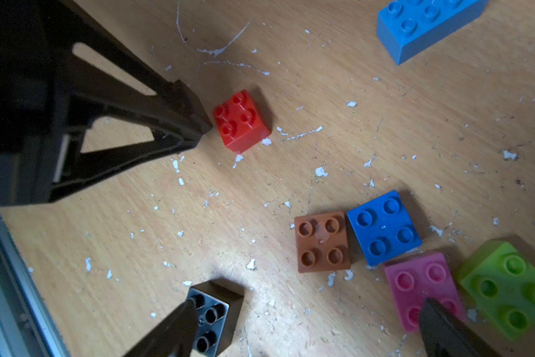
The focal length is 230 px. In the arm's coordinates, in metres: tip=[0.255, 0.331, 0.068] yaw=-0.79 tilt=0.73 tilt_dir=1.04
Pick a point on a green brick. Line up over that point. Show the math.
Green brick: pixel (508, 287)
Going straight down, the gripper lands at: (323, 286)
Offset right in the image ~ 0.094 m
Offset up in the image ~ 0.007 m
Image right, in the arm's axes = (cos(yaw), sin(yaw)) = (cos(-0.79), sin(-0.79)) = (0.704, -0.710)
Image up, in the arm's axes = (-sin(yaw), cos(yaw)) = (0.710, 0.704)
Move = offset right * image right + offset up * image up = 0.094 * (0.704, -0.710) + 0.007 * (0.710, 0.704) = (0.071, -0.062) m
Target = tip + move = (0.255, 0.331) + (0.071, -0.062) = (0.326, 0.269) m
Length of the move = sqrt(0.071**2 + (-0.062)**2) = 0.094 m
Already lined up (within 0.02 m)? 0.094 >= 0.02, so no
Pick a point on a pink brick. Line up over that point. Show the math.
Pink brick: pixel (419, 278)
Going straight down, the gripper lands at: (323, 286)
Offset right in the image ~ 0.054 m
Offset up in the image ~ 0.009 m
Image right, in the arm's axes = (cos(yaw), sin(yaw)) = (cos(-0.79), sin(-0.79)) = (0.704, -0.710)
Image up, in the arm's axes = (-sin(yaw), cos(yaw)) = (0.710, 0.704)
Move = offset right * image right + offset up * image up = 0.054 * (0.704, -0.710) + 0.009 * (0.710, 0.704) = (0.044, -0.032) m
Target = tip + move = (0.255, 0.331) + (0.044, -0.032) = (0.299, 0.299) m
Length of the move = sqrt(0.044**2 + (-0.032)**2) = 0.054 m
Already lined up (within 0.02 m)? 0.054 >= 0.02, so no
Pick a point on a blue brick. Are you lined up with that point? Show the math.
Blue brick: pixel (380, 220)
Going straight down, the gripper lands at: (323, 286)
Offset right in the image ~ 0.035 m
Offset up in the image ~ 0.038 m
Image right, in the arm's axes = (cos(yaw), sin(yaw)) = (cos(-0.79), sin(-0.79)) = (0.704, -0.710)
Image up, in the arm's axes = (-sin(yaw), cos(yaw)) = (0.710, 0.704)
Move = offset right * image right + offset up * image up = 0.035 * (0.704, -0.710) + 0.038 * (0.710, 0.704) = (0.052, 0.002) m
Target = tip + move = (0.255, 0.331) + (0.052, 0.002) = (0.307, 0.333) m
Length of the move = sqrt(0.052**2 + 0.002**2) = 0.052 m
Lined up (within 0.02 m)? 0.052 >= 0.02, so no
